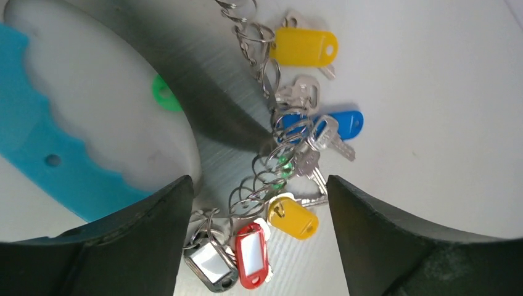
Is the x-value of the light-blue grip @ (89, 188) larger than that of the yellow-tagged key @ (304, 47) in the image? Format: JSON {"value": "no"}
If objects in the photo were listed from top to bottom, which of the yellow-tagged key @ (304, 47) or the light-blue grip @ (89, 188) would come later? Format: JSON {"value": "the light-blue grip"}
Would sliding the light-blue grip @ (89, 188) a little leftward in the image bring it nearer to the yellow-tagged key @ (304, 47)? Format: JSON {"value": "no"}
